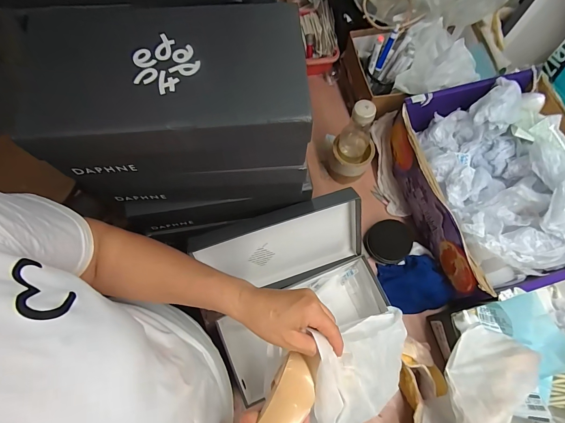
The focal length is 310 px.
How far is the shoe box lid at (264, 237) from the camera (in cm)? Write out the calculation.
Endpoints: (188, 254), (360, 200)
Actual span ≈ 33.6 cm
Apparent span = √((360 - 188)² + (254 - 200)²) = 180 px
Depth = focal length · actual span / apparent span = 310 · 33.6 / 180 = 57.9 cm
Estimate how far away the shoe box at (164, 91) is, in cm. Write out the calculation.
Endpoints: (23, 97), (308, 87)
Actual span ≈ 33.7 cm
Apparent span = √((308 - 23)² + (97 - 87)²) = 285 px
Depth = focal length · actual span / apparent span = 310 · 33.7 / 285 = 36.7 cm
